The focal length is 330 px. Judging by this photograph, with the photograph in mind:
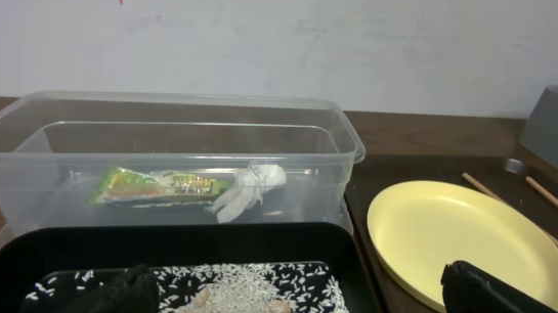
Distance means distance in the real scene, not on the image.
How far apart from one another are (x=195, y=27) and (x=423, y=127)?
16.46 inches

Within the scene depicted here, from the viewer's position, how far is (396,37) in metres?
0.553

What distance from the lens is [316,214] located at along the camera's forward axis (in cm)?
31.3

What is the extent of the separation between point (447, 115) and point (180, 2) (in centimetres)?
51.4

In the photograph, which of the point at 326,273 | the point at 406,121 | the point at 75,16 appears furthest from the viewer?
the point at 406,121

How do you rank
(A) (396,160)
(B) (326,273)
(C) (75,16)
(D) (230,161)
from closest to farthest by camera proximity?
1. (D) (230,161)
2. (B) (326,273)
3. (A) (396,160)
4. (C) (75,16)

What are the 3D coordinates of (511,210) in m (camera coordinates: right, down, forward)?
(0.254, 0.059, 0.345)

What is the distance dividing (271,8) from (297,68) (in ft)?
0.335

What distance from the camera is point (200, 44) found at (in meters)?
0.547

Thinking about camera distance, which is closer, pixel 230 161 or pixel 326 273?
pixel 230 161

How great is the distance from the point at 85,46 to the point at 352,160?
1.590ft

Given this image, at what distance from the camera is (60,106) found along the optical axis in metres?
0.353

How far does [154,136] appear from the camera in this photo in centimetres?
37.9

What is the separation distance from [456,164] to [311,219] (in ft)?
0.878

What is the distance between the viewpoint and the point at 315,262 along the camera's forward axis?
0.297 m

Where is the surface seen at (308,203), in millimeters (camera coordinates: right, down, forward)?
(28, 43, 304)

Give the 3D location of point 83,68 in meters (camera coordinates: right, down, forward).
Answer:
(-0.315, -0.143, 0.556)

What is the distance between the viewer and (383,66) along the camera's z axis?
1.893 ft

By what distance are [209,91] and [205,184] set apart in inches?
13.35

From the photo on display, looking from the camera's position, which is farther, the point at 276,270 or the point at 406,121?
the point at 406,121

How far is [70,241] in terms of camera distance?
271 mm

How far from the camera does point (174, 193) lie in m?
0.280

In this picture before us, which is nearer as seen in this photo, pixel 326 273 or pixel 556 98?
pixel 326 273
